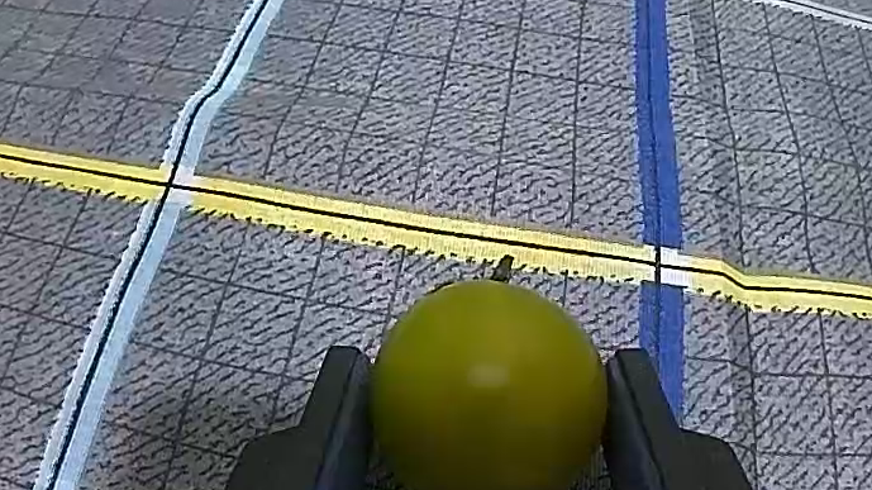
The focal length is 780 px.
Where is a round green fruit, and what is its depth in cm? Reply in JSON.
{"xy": [490, 386], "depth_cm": 10.0}
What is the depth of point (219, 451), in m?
0.123
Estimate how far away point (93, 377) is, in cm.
12.9
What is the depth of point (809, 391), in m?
0.138
